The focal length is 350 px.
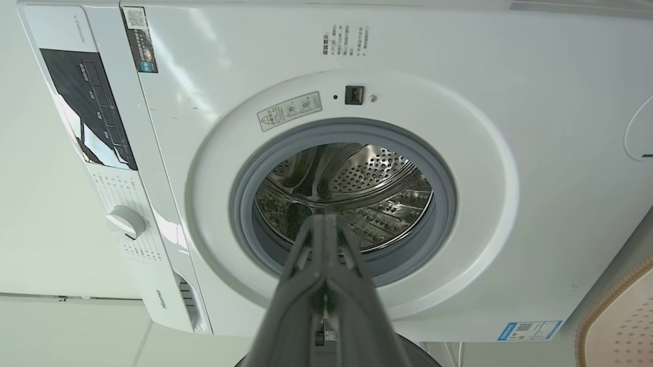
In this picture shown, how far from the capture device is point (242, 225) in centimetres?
54.5

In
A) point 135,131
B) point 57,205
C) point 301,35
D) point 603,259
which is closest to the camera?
point 301,35

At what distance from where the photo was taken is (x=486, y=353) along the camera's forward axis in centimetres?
106.5

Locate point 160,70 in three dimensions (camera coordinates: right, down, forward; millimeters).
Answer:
(-186, -126, 392)

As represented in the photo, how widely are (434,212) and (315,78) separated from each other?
288 millimetres

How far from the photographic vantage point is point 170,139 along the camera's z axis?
1.454ft

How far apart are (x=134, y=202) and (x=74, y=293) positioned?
1397 mm

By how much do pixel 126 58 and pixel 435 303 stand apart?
1.993 ft

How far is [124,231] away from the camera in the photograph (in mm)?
523

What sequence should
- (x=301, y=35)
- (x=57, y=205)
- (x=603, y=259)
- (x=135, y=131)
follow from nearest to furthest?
(x=301, y=35)
(x=135, y=131)
(x=603, y=259)
(x=57, y=205)

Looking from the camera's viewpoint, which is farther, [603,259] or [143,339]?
[143,339]

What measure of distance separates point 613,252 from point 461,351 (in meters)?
0.837

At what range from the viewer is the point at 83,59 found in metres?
0.397

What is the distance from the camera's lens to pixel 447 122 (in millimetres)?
446

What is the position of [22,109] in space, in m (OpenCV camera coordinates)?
(-0.918, -0.225, 1.022)

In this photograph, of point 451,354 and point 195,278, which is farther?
point 451,354

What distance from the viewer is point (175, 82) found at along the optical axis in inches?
15.69

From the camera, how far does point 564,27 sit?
369 millimetres

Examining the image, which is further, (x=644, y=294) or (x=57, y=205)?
(x=57, y=205)

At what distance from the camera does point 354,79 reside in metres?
0.412

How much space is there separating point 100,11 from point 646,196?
0.744 meters

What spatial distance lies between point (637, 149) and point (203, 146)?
0.566 meters

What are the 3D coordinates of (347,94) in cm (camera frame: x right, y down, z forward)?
(2.4, -10.6, 42.3)
